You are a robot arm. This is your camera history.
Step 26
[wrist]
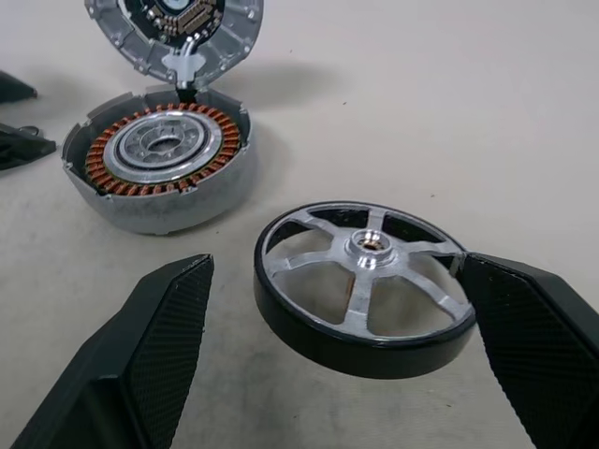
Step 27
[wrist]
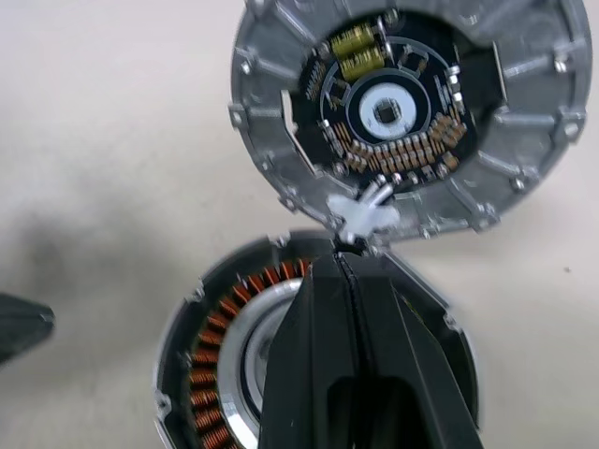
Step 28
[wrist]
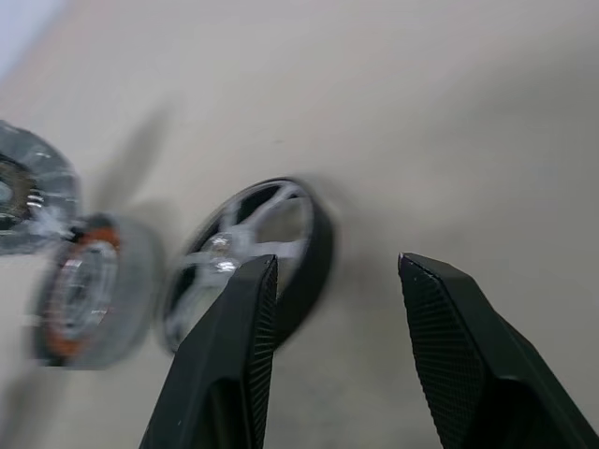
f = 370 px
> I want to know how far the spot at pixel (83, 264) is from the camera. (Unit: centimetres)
22.6 cm
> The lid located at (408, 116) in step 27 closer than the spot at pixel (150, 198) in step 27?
yes
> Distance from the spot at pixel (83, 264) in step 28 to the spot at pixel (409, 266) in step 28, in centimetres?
21.0 cm
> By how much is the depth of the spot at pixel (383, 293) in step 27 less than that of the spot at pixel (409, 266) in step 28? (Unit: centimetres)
2.2 cm
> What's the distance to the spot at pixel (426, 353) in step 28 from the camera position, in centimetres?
8.0 cm
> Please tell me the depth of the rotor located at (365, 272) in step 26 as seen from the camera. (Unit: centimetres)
12.7 cm
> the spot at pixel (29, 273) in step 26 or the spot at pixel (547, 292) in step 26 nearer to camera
the spot at pixel (547, 292) in step 26
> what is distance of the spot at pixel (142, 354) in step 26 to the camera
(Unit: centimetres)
6.1 cm
